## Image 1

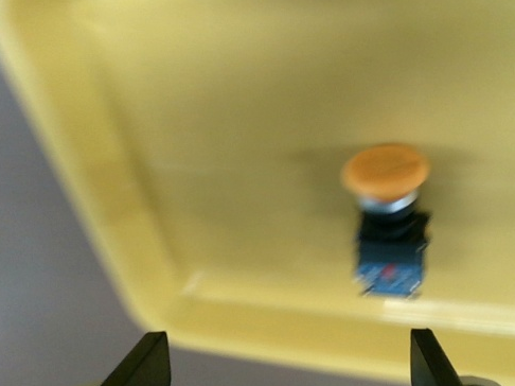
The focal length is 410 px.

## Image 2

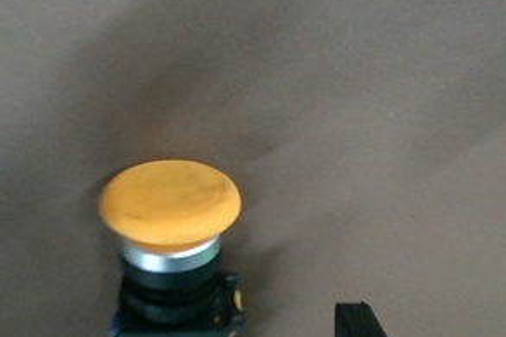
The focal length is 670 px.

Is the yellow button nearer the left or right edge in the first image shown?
right
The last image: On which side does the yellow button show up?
left
